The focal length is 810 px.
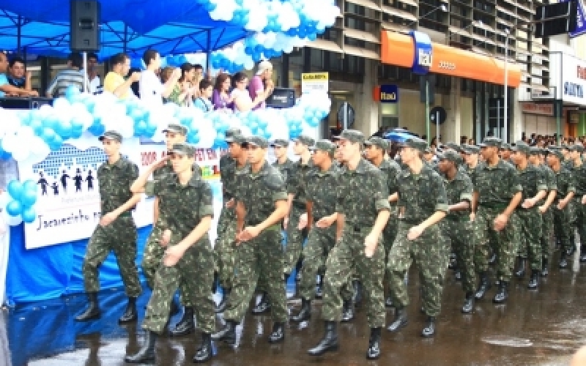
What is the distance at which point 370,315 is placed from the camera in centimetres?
722

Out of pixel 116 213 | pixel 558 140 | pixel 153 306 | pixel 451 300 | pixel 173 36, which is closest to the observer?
pixel 153 306

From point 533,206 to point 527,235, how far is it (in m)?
0.40

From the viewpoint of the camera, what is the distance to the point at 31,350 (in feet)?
24.2

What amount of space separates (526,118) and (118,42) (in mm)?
30948

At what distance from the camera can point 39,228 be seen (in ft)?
30.2

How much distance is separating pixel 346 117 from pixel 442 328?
902 cm

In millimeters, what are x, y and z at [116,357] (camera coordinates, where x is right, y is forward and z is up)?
(-1545, 7113, -1526)

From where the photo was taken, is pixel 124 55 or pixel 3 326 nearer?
pixel 3 326

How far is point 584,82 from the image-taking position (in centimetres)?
4500

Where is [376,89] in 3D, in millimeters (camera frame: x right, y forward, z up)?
(2539, 24656, 2827)

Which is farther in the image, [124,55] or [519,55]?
[519,55]

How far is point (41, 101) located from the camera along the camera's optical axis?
9.80 m

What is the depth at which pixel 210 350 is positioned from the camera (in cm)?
705

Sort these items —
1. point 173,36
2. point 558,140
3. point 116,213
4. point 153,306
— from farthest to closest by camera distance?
point 558,140 > point 173,36 > point 116,213 > point 153,306

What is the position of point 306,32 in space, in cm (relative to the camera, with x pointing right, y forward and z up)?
(23, 1390, 257)

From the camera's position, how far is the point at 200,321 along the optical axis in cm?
700

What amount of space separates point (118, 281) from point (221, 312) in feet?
6.92

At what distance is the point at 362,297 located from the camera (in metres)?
9.94

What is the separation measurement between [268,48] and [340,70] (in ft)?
30.8

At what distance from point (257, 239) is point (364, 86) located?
18646 millimetres

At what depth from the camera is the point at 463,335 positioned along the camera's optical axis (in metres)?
8.20

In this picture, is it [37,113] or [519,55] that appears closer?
[37,113]
